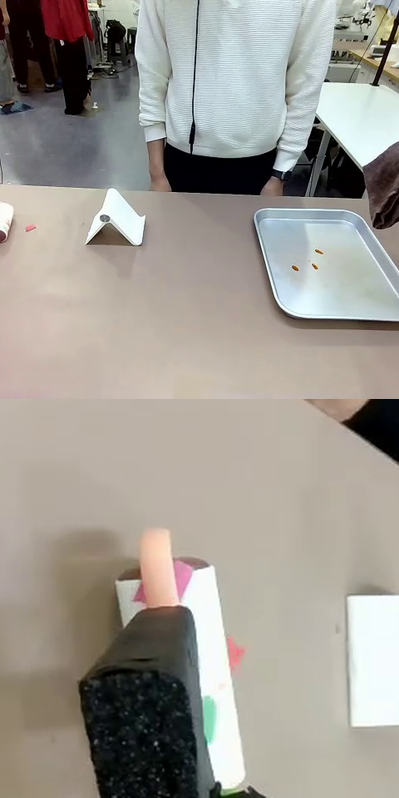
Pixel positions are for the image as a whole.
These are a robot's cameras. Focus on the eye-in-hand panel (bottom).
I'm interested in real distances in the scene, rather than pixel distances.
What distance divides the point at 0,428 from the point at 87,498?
52 mm

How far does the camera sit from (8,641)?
0.21 metres

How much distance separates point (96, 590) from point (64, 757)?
0.08 m

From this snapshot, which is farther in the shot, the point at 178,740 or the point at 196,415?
the point at 196,415

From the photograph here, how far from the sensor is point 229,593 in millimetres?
320

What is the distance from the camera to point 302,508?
15.23 inches

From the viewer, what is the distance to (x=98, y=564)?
0.25 metres

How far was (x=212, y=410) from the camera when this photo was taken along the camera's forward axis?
32.3 cm

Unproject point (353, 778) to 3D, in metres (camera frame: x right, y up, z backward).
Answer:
(0.125, -0.142, -0.420)

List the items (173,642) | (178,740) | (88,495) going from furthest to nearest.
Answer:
(88,495), (173,642), (178,740)

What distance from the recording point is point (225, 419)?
0.33 meters

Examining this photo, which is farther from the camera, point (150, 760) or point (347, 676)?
point (347, 676)

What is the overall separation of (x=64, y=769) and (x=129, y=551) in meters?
0.11

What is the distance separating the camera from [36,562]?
8.97 inches

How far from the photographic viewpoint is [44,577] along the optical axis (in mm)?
230

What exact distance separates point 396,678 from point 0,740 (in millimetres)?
315

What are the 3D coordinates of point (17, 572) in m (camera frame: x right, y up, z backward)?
(-0.074, 0.012, -0.221)
